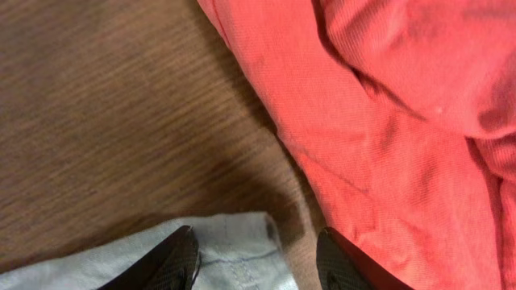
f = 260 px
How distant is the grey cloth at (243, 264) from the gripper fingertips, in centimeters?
Roughly 1.6 cm.
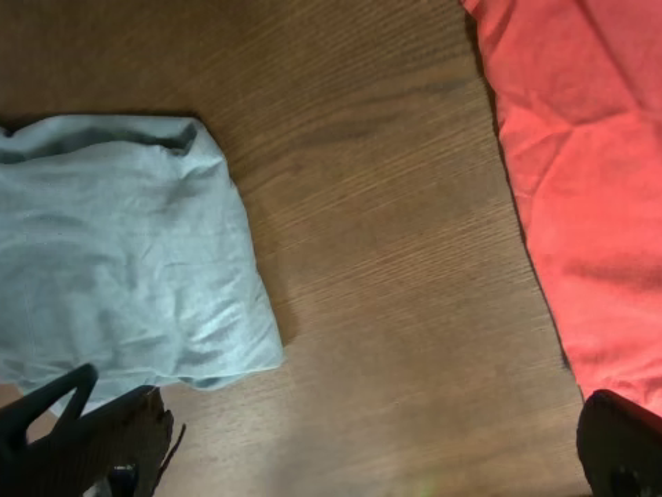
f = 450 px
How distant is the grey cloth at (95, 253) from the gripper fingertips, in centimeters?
Roughly 26.1 cm.
